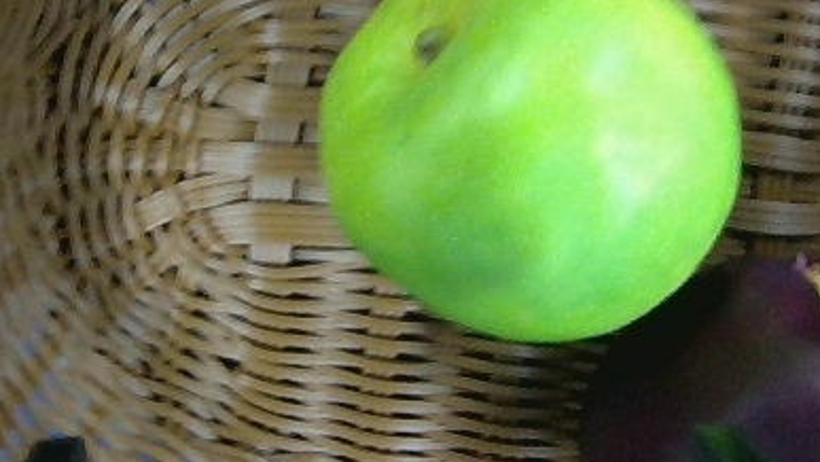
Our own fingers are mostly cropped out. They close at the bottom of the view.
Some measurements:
the wicker basket located at [7, 227] vs the maroon apple located at [816, 420] nearest fingers: maroon apple
